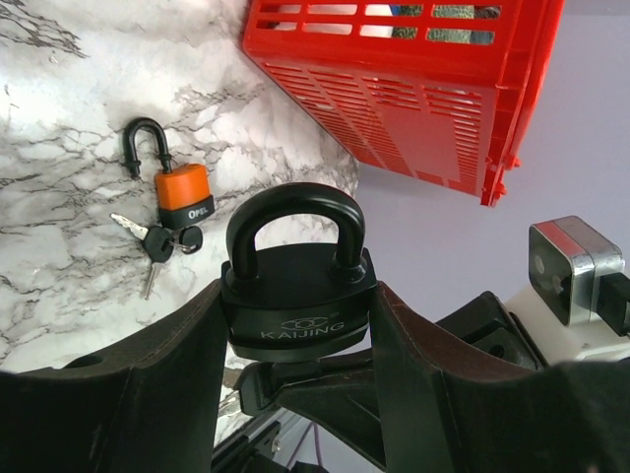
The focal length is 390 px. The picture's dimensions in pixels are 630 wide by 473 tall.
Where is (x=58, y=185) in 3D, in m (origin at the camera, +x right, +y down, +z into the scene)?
(-0.153, -0.033, 0.226)

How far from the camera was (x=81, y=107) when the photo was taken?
22.7cm

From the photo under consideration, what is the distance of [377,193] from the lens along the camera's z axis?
757 millimetres

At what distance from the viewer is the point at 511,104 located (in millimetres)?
232

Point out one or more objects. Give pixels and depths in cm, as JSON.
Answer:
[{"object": "red basket", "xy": [394, 94], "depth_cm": 31.0}, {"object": "black padlock", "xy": [295, 286], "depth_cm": 13.1}]

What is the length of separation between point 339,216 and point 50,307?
8.59 inches

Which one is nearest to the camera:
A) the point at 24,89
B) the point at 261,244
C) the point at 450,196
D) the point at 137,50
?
the point at 24,89

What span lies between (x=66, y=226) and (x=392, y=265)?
0.600 meters

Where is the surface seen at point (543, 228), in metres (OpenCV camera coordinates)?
(0.114, -0.007, 0.194)

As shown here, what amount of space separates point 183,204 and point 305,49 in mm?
154

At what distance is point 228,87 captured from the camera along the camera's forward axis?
0.341 m

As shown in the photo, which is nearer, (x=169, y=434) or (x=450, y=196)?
(x=169, y=434)

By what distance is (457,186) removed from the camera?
58.8cm

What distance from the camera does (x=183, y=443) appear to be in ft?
0.301

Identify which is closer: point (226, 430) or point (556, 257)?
point (556, 257)

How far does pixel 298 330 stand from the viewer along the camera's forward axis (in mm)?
134

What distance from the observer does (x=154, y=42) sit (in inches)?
10.28

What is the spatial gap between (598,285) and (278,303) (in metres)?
0.145
